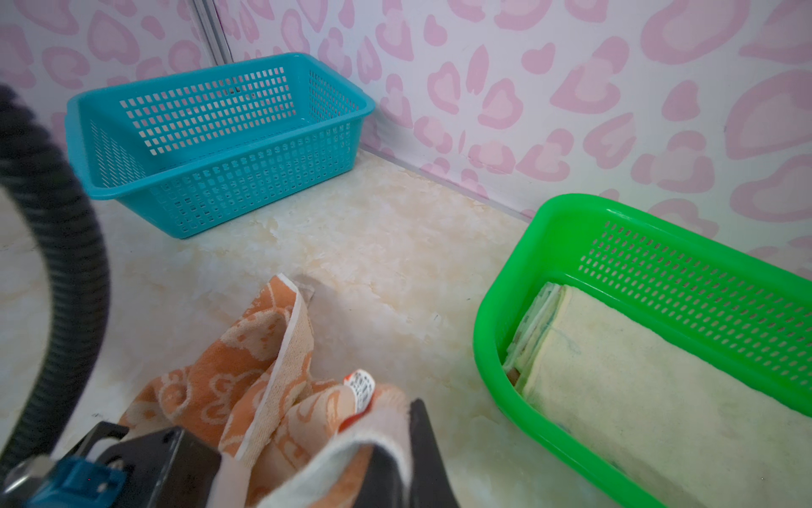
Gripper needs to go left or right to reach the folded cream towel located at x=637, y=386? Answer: right
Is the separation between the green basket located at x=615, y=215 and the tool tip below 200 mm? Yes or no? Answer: no
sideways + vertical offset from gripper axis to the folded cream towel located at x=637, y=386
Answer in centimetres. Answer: 20.2 cm to the right, then 11.6 cm down
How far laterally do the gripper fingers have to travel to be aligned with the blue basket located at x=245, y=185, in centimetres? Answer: 20.4 cm to the left
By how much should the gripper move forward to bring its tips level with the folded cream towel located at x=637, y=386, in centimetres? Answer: 10.5 cm
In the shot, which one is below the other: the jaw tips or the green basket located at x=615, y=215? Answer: the jaw tips
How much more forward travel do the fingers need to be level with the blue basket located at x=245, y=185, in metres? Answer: 0.314 m
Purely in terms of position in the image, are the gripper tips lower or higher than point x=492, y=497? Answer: higher
